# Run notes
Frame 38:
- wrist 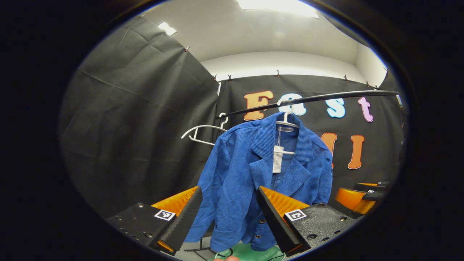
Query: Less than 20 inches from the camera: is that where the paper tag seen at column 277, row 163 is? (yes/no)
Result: yes
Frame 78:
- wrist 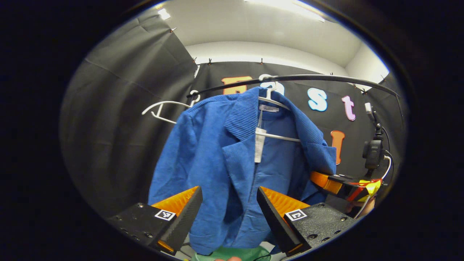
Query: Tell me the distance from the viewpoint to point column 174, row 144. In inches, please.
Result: 8.4 inches
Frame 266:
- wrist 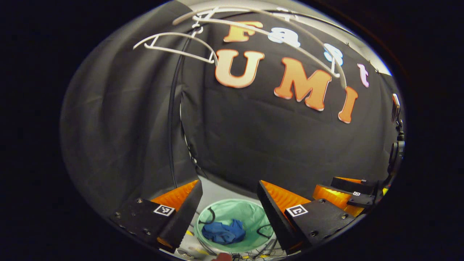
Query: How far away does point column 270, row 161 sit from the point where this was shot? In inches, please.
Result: 33.0 inches
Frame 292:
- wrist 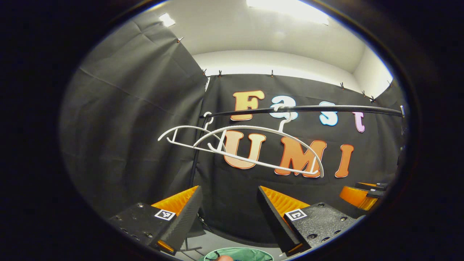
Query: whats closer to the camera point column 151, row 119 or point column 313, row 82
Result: point column 151, row 119
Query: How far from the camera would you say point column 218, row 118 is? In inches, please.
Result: 35.5 inches
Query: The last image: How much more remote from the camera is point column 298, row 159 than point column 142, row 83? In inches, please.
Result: 7.4 inches
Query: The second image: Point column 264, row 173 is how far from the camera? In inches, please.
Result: 9.0 inches
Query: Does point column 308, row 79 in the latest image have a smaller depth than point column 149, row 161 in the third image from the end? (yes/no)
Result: no
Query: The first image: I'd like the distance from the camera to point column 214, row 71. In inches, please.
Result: 66.0 inches
